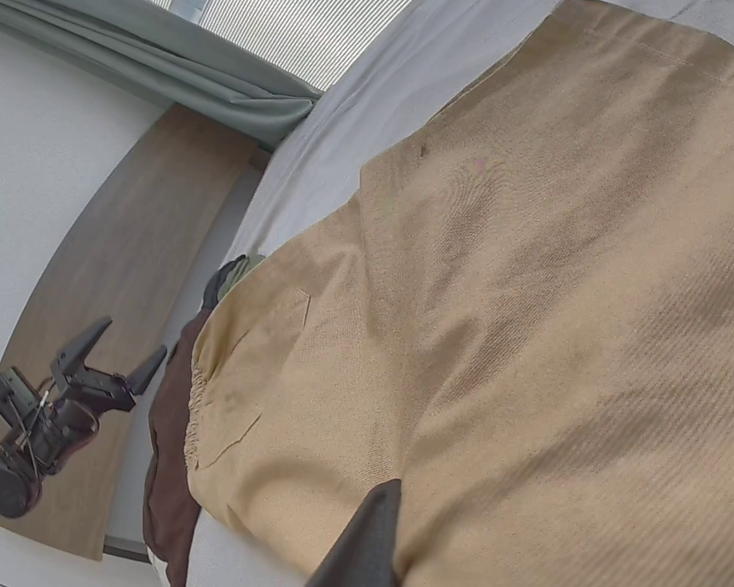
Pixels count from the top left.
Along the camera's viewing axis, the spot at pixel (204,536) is 29.7 centimeters out.
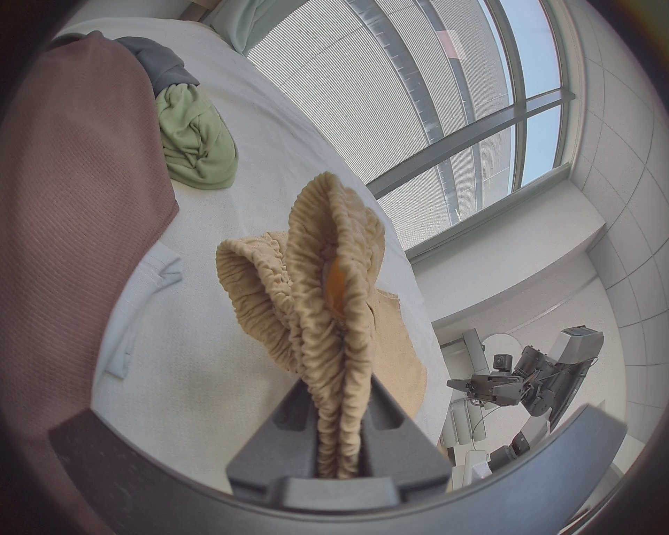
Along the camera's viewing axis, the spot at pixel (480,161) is 123.1 centimeters out.
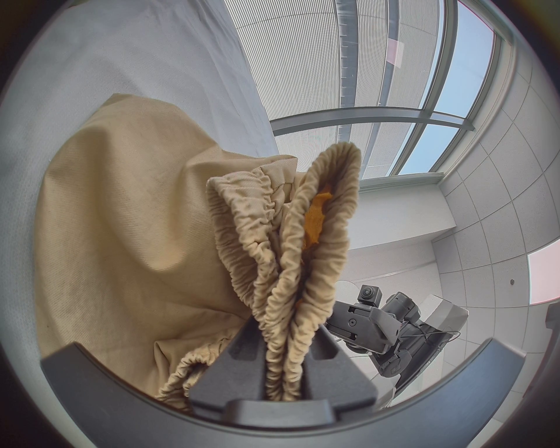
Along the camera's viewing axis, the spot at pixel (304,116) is 116.0 centimeters out.
